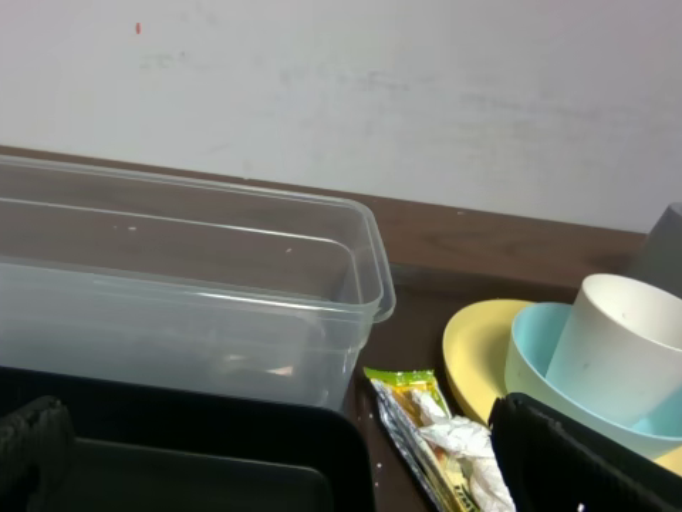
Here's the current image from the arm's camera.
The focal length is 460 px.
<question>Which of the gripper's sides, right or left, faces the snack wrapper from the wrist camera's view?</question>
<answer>right</answer>
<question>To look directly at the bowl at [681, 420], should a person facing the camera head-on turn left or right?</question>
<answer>left</answer>
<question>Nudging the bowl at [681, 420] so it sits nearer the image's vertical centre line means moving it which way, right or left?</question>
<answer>left</answer>
